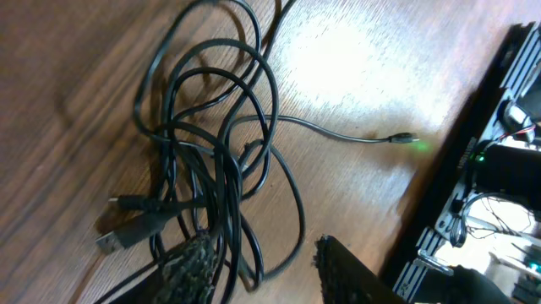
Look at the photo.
Looking through the camera, the spot at pixel (x=489, y=44) is about 34.6 cm away.
The z-distance from the camera to the spot at pixel (x=374, y=128) is 26.8 cm.
Of the two, the spot at pixel (x=203, y=257) and the spot at pixel (x=480, y=80), the one nearest the camera is the spot at pixel (x=203, y=257).
The spot at pixel (x=489, y=44) and the spot at pixel (x=374, y=128) are 22.5 cm apart.
Of the pair the spot at pixel (x=38, y=75) and the spot at pixel (x=343, y=68), the one farther out is the spot at pixel (x=343, y=68).
The estimated distance from the spot at pixel (x=369, y=197) to the spot at pixel (x=480, y=80) is 22.9 cm.
